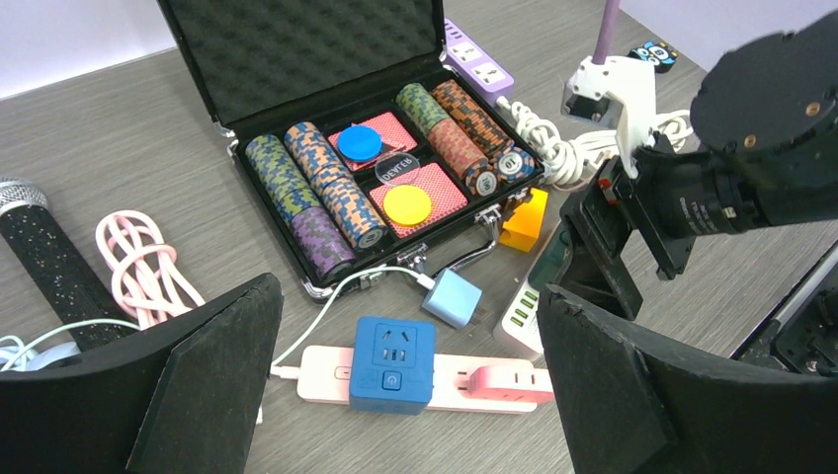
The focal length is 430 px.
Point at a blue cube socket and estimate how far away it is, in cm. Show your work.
Pixel: (391, 374)
Opposite edges: (352, 363), (432, 369)
Size in the image = √((432 - 352)² + (369 - 363)²) = 80 px
Real size ≈ 5.8 cm
Distance = focal length · real size / size in the image = 430 · 5.8 / 80 = 31.2 cm
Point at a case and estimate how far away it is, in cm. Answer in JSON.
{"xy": [294, 61], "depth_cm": 46.7}
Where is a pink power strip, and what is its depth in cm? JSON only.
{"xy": [475, 384], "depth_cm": 32.9}
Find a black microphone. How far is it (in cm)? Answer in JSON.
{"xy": [79, 298], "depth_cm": 35.7}
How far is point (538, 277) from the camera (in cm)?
39.7
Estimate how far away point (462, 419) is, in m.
0.376
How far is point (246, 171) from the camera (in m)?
0.439
